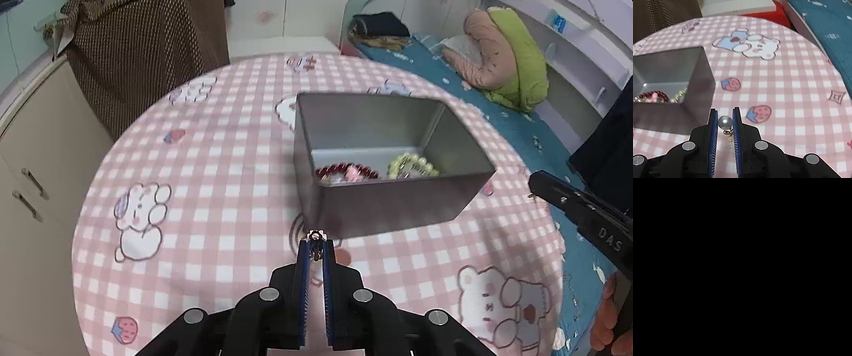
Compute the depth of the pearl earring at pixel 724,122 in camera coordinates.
Approximately 0.127 metres.
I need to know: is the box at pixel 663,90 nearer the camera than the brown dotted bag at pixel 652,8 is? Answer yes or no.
Yes.
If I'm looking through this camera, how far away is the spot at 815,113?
Approximately 0.196 metres.
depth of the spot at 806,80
Approximately 0.233 metres.
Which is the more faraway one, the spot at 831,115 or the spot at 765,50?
The spot at 765,50.
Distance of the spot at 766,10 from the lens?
Approximately 1.219 metres.
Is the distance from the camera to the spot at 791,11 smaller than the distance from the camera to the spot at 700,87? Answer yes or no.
No.
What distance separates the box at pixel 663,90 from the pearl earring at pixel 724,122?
Approximately 0.178 metres.
